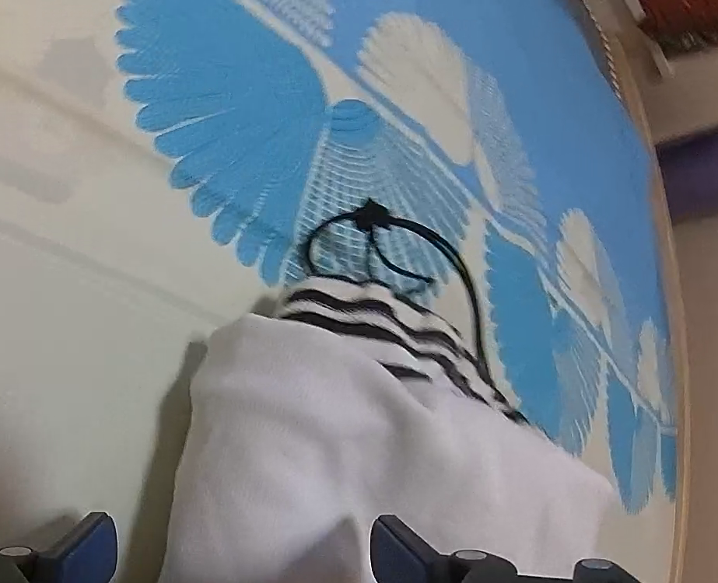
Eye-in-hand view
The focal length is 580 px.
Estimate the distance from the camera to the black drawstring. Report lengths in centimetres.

31.9

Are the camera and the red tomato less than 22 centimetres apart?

No red tomato visible

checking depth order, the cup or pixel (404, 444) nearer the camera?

Not in frame

